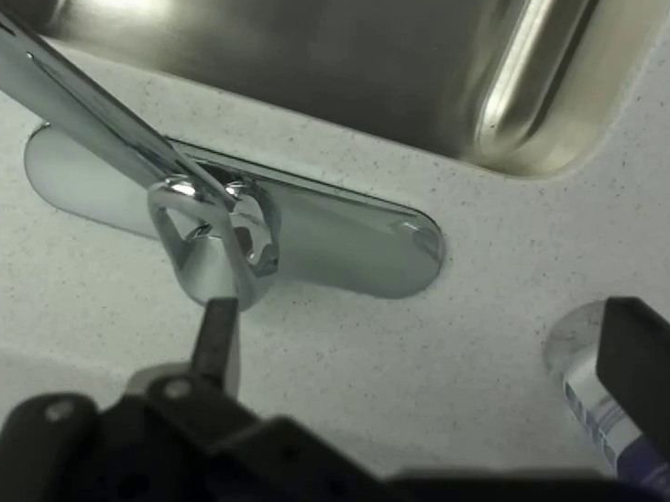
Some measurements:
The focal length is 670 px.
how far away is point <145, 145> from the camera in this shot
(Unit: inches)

11.4 in

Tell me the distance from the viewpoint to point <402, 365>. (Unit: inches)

18.4 in

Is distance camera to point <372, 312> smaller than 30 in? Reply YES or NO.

YES

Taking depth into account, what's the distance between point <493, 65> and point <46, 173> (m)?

0.338 m

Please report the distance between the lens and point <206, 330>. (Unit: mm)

138 mm

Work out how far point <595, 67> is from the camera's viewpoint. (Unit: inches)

18.6 in

